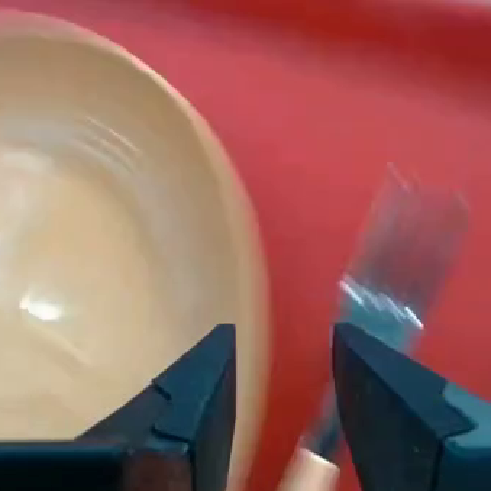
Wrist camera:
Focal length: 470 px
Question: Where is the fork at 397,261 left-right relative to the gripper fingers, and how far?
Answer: Right: 0.044 m

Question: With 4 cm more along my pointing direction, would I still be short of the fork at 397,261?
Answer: Yes

